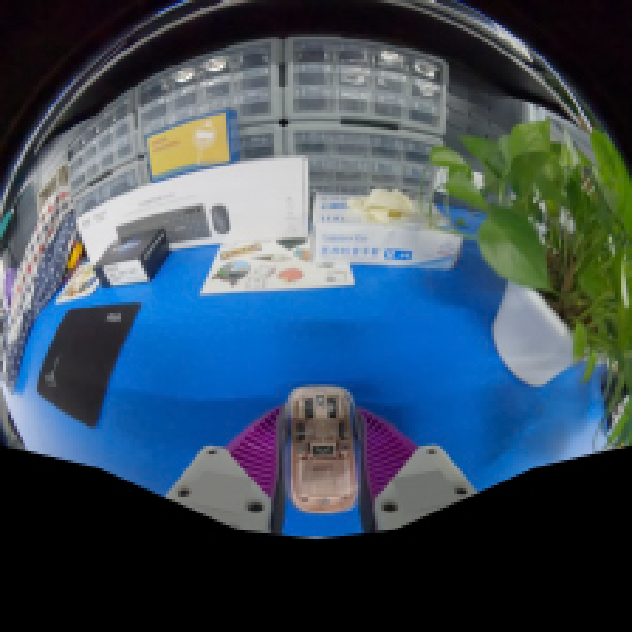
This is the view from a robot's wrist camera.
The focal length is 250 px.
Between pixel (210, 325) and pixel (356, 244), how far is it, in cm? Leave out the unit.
22.0
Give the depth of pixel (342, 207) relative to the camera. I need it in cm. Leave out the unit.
33.7
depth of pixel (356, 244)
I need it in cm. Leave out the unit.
32.7
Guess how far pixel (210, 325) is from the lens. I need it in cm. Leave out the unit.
27.7
